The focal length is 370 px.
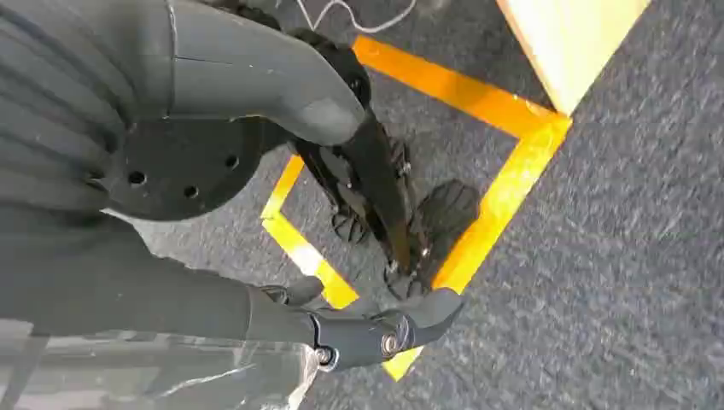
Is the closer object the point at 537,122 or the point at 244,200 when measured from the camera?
the point at 537,122

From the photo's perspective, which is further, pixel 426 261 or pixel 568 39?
pixel 426 261

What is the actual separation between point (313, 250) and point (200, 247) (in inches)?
22.32

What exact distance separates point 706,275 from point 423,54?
0.70 meters

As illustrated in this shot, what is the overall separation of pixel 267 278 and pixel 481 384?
2.152 feet

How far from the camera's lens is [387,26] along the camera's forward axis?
40.28 inches

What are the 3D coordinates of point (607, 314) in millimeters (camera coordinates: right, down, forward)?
(377, 165, 563)

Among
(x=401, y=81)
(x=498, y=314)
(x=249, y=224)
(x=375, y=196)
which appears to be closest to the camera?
(x=375, y=196)

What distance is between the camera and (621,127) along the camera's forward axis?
618 mm

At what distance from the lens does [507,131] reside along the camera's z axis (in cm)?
73.0

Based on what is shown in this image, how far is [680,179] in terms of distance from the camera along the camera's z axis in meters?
0.56

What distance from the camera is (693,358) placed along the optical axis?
49.8 centimetres

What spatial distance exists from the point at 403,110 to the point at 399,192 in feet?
1.40

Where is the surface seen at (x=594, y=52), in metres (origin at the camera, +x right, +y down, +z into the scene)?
(0.406, -0.272, 0.641)

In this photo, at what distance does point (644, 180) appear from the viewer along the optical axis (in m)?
0.58

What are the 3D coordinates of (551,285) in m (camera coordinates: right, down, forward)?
(0.317, 0.131, 0.618)

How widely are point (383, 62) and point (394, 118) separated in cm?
18.5

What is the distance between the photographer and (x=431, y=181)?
806mm

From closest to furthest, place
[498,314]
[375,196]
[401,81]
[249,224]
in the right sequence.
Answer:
[375,196], [498,314], [401,81], [249,224]

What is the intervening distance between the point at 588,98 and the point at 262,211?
911mm

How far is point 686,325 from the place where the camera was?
1.674ft

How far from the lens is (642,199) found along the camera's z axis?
0.57 metres

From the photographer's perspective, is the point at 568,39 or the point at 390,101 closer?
the point at 568,39
